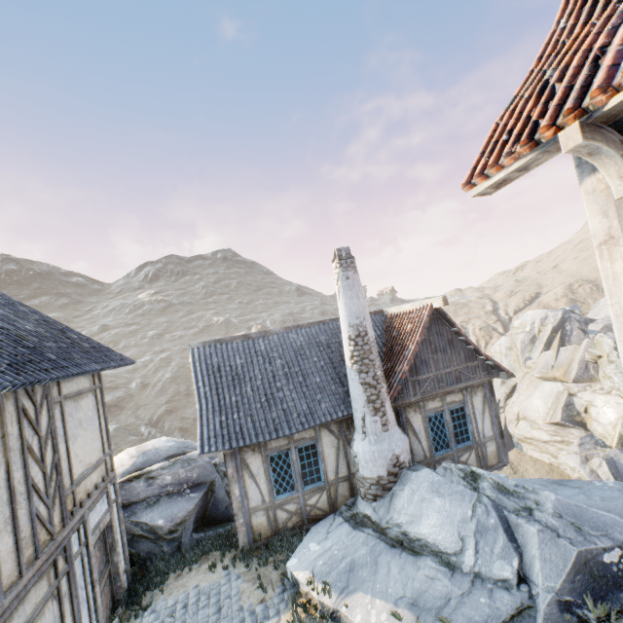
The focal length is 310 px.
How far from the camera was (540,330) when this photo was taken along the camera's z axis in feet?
110

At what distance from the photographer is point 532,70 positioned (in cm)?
345

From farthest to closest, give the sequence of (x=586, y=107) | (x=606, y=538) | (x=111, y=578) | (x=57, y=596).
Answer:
(x=111, y=578)
(x=606, y=538)
(x=57, y=596)
(x=586, y=107)

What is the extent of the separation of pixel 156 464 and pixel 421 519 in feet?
27.3

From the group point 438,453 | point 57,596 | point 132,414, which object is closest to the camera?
point 57,596

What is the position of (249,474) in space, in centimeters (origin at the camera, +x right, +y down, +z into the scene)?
(-179, 472, 901)

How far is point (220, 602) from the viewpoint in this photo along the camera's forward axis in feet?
23.8

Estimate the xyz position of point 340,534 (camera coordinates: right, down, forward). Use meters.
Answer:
(0.75, 5.86, 8.17)

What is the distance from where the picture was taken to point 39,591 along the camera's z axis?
482cm

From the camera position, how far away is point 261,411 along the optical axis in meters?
9.35

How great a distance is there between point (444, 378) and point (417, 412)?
145 cm

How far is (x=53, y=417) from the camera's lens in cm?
593

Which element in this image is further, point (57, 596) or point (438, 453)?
point (438, 453)

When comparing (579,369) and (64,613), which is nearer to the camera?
(64,613)

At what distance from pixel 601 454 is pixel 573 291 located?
3171 centimetres

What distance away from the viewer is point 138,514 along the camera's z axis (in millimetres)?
9312

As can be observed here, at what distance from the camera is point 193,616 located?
275 inches

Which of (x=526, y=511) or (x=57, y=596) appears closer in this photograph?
(x=57, y=596)

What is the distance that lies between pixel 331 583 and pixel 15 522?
5976 mm

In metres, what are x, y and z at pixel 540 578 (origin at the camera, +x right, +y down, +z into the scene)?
(4.10, 4.78, 5.57)

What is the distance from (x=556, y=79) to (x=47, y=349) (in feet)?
27.8

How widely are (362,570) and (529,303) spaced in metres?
54.7

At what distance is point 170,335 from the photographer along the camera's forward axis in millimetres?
62031
